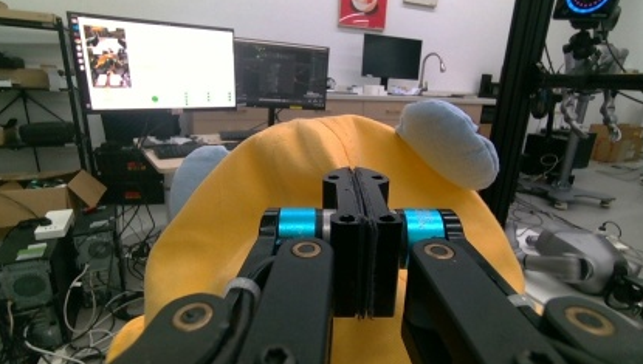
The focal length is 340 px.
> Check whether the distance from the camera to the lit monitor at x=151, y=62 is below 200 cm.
yep
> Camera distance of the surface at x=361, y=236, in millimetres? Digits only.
84
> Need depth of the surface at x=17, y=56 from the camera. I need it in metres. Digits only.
2.233
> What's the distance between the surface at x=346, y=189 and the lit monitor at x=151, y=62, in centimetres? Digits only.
151.5
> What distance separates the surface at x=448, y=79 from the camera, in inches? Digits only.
139.3
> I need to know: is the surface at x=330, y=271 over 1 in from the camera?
yep
